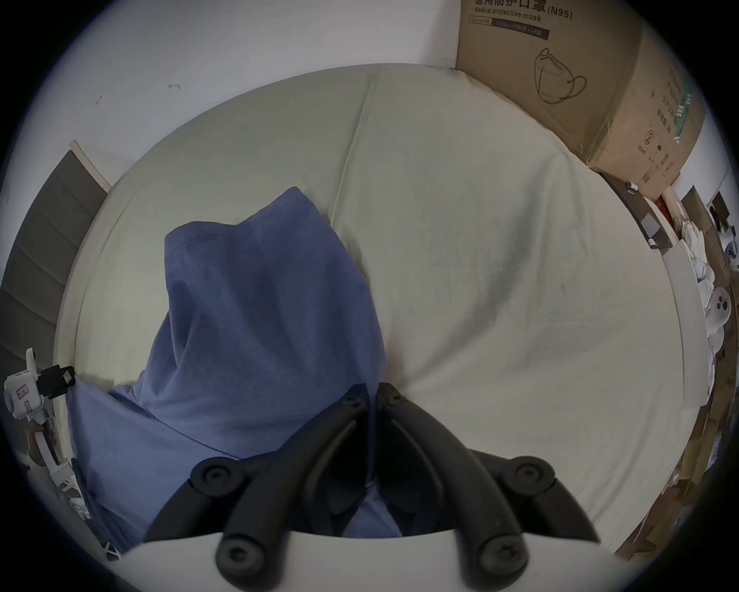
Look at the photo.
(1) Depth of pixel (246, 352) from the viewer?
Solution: 0.117 metres
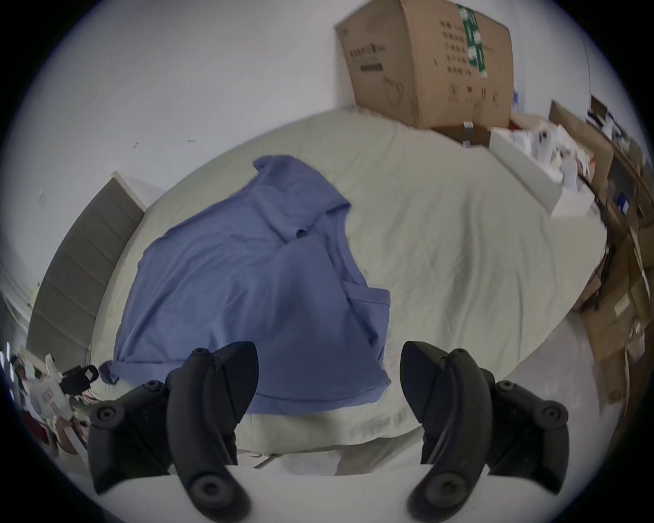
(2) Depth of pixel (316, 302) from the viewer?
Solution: 0.226 metres
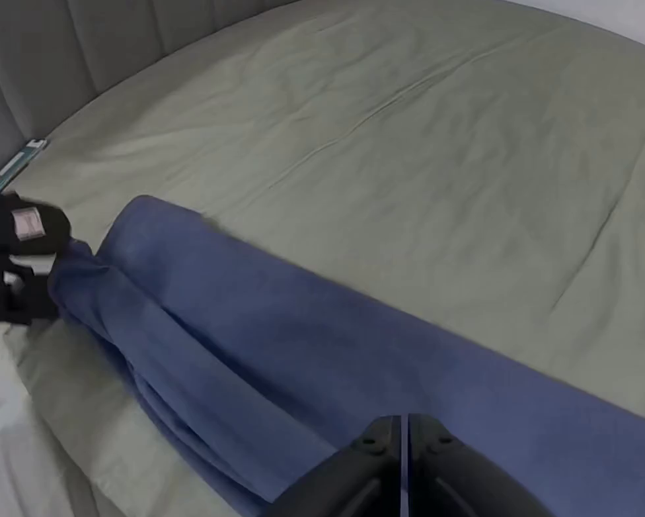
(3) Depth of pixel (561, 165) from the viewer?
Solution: 0.309 metres
